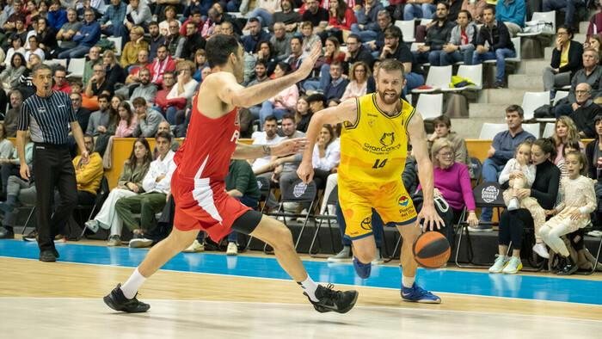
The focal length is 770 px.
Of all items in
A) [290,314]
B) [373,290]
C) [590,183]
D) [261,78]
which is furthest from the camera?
[261,78]

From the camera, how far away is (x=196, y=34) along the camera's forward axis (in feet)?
46.8

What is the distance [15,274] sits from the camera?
6.80 metres

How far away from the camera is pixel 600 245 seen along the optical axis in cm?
770

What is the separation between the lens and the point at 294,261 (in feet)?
14.9

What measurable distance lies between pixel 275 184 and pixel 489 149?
2886 millimetres

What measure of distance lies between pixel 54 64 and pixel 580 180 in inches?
467

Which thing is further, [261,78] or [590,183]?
[261,78]

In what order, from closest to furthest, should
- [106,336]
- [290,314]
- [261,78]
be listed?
1. [106,336]
2. [290,314]
3. [261,78]

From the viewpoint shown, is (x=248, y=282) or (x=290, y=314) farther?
(x=248, y=282)

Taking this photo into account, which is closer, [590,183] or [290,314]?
[290,314]

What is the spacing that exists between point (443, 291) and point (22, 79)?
11.3 meters

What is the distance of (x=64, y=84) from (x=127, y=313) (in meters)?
10.7

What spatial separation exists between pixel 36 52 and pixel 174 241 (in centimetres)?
1334

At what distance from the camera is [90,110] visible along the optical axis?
1377cm

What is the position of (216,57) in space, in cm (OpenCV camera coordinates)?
(-50, -66, 453)

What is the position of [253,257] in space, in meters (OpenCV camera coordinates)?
(-0.57, 1.06, 9.19)

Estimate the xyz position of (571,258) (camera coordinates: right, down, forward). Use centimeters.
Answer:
(275, 90, 778)

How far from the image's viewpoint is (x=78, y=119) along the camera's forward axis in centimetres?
1309

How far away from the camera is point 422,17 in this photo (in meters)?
13.4

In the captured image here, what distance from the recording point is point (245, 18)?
51.3ft

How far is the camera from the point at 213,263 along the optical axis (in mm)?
8367

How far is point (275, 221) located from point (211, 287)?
1.85 m
